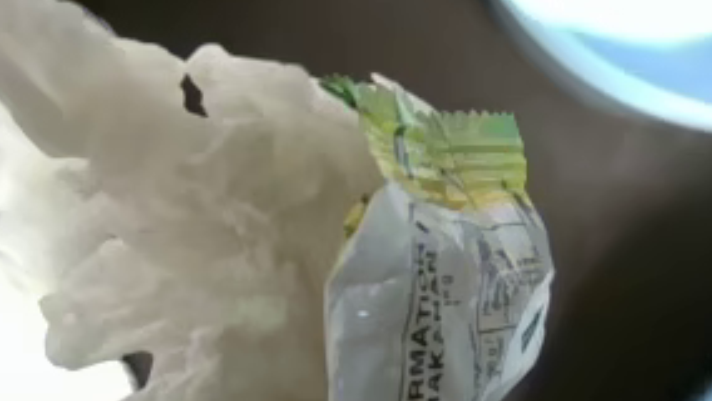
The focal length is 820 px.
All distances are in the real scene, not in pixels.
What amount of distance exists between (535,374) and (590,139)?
5.9 centimetres

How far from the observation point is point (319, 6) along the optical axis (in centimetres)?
20.4

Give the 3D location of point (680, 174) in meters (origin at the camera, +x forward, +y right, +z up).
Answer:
(0.196, 0.079, 0.006)

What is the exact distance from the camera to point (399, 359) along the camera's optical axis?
0.07m

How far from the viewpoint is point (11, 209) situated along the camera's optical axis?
171 millimetres

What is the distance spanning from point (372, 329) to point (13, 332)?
120mm

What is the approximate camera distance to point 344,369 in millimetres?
73

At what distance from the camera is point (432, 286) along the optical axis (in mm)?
74

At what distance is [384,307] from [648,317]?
0.451 ft

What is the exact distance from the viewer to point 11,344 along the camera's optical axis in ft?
0.56

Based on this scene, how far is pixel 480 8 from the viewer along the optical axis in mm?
203

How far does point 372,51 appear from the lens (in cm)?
20.2

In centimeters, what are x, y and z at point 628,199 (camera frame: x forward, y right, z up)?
(19.5, 6.6, 0.0)

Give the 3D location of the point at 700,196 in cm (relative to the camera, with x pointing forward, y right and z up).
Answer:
(19.5, 8.4, 0.1)

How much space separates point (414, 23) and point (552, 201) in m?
0.06

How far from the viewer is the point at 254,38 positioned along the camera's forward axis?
0.666 feet
